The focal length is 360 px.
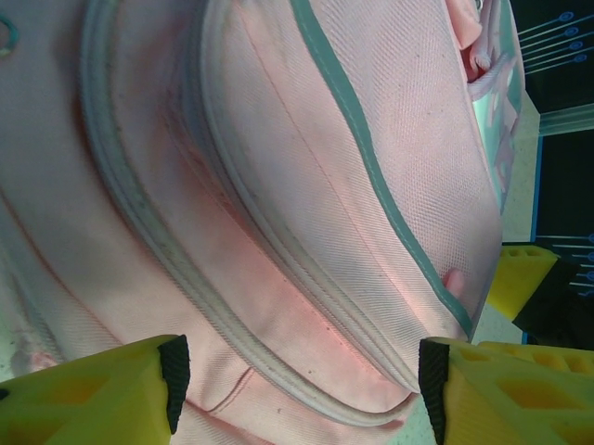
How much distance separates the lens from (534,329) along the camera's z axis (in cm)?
25.6

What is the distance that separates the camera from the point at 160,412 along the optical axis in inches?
3.08

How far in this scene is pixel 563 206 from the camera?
2.427ft

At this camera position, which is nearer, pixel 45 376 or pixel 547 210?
pixel 45 376

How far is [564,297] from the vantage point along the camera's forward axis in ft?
0.793

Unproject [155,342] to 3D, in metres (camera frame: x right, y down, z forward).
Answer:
(-0.033, 0.028, 0.084)

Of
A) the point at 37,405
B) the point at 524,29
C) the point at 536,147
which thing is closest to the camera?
the point at 37,405

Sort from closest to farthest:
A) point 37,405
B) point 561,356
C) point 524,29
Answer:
point 37,405 → point 561,356 → point 524,29

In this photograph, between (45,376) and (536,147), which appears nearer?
(45,376)

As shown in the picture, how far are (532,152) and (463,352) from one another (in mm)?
787

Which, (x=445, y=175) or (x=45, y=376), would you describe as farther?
(x=445, y=175)

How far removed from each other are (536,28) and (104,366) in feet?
2.429

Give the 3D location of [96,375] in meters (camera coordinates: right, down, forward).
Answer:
(-0.040, 0.031, 0.071)

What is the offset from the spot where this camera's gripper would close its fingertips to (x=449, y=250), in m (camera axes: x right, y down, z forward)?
(0.082, -0.019, 0.102)

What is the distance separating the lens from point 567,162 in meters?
0.755

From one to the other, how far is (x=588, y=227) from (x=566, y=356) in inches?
27.41

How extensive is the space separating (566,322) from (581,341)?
18mm

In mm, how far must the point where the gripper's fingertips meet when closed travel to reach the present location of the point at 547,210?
853

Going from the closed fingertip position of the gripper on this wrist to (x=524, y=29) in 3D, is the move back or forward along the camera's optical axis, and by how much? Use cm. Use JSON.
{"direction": "forward", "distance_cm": 48.7}

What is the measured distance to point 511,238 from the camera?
0.633 m

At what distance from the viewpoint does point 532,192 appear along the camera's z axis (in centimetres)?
71.3

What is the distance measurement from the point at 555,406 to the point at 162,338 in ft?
0.270

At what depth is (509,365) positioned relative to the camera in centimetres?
7.2

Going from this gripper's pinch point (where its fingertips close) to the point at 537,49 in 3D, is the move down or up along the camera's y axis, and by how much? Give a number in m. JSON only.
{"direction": "up", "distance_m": 0.332}

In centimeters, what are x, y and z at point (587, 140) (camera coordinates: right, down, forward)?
(60.0, -16.9, 73.9)

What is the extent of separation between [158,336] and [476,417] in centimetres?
6.9

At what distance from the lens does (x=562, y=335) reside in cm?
23.5
